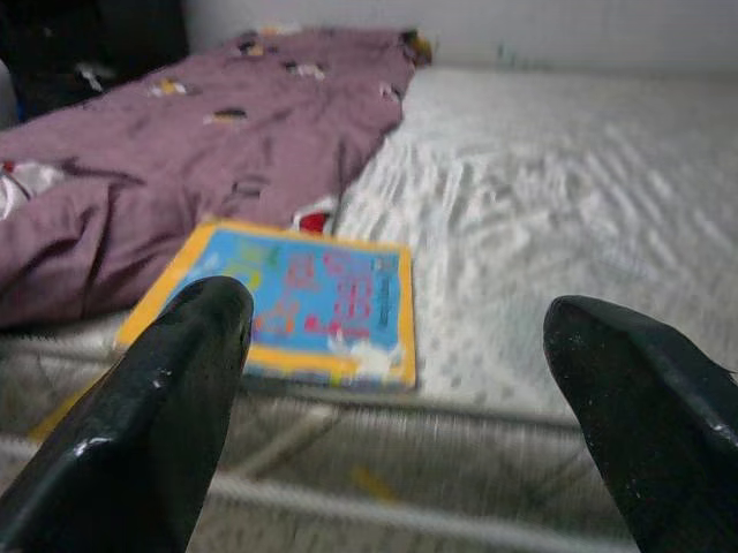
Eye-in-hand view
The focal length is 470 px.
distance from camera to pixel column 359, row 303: 0.345 metres.
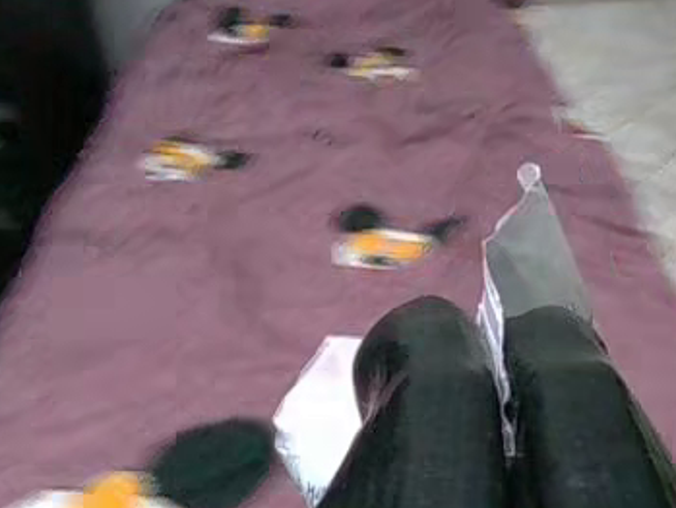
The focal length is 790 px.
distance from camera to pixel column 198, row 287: 0.725 metres.
